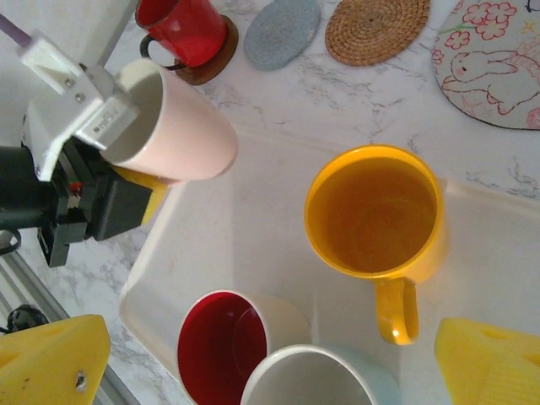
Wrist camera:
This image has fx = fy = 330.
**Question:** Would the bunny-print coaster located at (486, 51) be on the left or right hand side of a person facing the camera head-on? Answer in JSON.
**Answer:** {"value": "left"}

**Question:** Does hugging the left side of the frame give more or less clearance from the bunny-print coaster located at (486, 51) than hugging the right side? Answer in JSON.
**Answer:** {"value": "more"}

